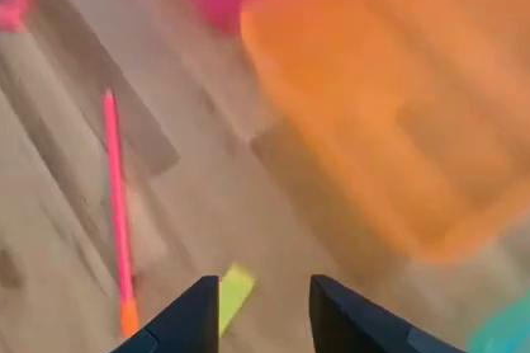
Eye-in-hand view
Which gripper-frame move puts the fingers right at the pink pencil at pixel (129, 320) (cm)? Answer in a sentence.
Move the gripper 7.9 cm left, 10.5 cm down and 14.1 cm forward.
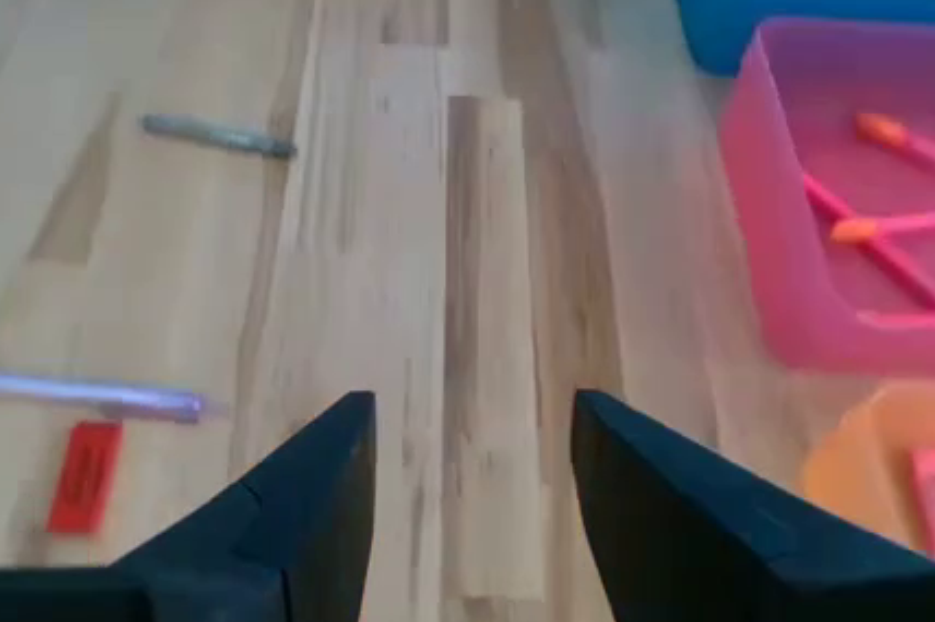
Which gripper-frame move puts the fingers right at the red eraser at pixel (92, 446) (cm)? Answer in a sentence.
Move the gripper 15.4 cm left, 11.4 cm down and 17.2 cm forward.
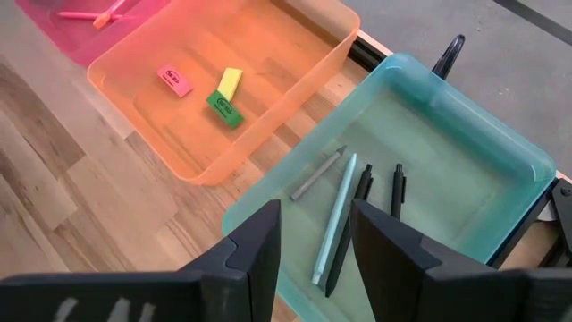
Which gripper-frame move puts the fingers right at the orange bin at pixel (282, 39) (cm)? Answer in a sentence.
Move the gripper 2.4 cm left, 7.3 cm up and 32.5 cm forward.
